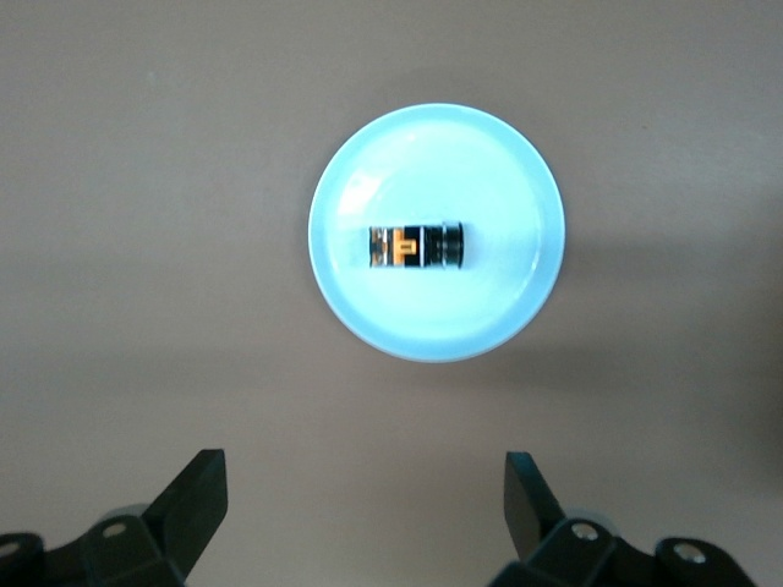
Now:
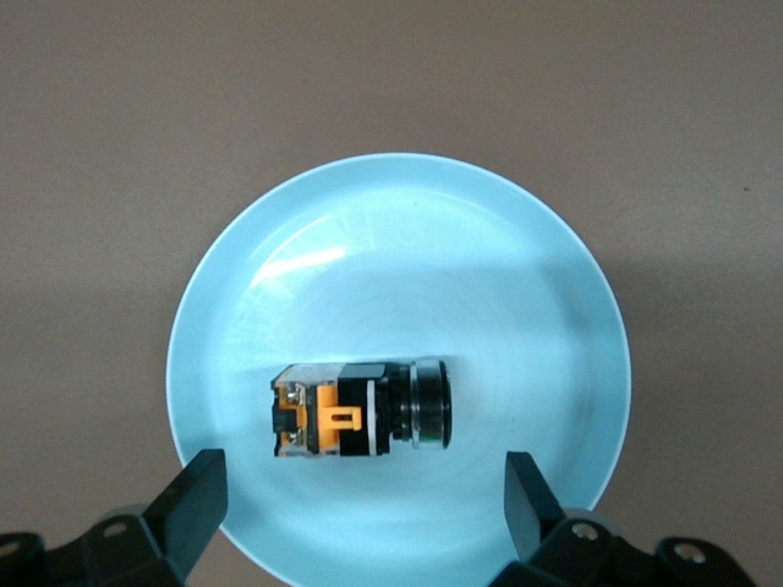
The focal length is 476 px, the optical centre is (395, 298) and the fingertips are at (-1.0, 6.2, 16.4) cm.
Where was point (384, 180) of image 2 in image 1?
[431, 119]
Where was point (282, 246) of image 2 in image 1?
[370, 157]
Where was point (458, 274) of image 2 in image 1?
[471, 175]
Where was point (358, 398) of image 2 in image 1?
[415, 235]
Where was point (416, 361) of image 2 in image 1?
[446, 222]
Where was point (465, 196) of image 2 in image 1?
[477, 129]
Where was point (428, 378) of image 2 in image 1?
[452, 231]
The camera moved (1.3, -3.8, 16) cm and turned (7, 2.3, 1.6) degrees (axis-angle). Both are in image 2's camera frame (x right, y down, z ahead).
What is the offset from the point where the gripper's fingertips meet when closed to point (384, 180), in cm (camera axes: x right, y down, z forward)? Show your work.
Same point in image 1: (431, 119)
Lens distortion: small
Without the rotation = (431, 119) rotated by (-7, -2.3, -1.6) degrees = (407, 182)
Parallax in x = 407 - 384 = 23 px
Pixels from centre = 407 - 395 = 12 px
Depth = (focal length · move right - pixels from centre · move ahead) / parallax = (476 · 1.3 - 12 · 16) / 23 = (618.8 - 192) / 23 = 426.8 / 23 = 18.6 cm
Right of the camera = (x - centre x) · depth / focal length = (384 - 395) · 18.6 / 476 = -0.4 cm
Down from the camera = (y - centre y) · depth / focal length = (180 - 298) · 18.6 / 476 = -4.6 cm
Offset = (right, down, depth) - fingertips = (-0.4, -4.6, 18.6) - (-1.0, 6.2, 16.4) = (0.6, -10.8, 2.2) cm
Would closing now pinch that exact spot? no
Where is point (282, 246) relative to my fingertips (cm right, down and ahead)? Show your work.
Same point in image 1: (370, 157)
Lens distortion: small
Without the rotation = (370, 157) rotated by (-7, -2.3, -1.6) degrees = (349, 219)
Parallax in x = 349 - 282 = 67 px
Pixels from centre = 349 - 395 = -46 px
Depth = (focal length · move right - pixels from centre · move ahead) / parallax = (476 · 1.3 - (-46) · 16) / 67 = (618.8 - (-736)) / 67 = 1354.8 / 67 = 20.2 cm
Right of the camera = (x - centre x) · depth / focal length = (282 - 395) · 20.2 / 476 = -4.8 cm
Down from the camera = (y - centre y) · depth / focal length = (246 - 298) · 20.2 / 476 = -2.2 cm
Offset = (right, down, depth) - fingertips = (-4.8, -2.2, 20.2) - (-1.0, 6.2, 16.4) = (-3.8, -8.4, 3.8) cm
Would closing now pinch that exact spot? no
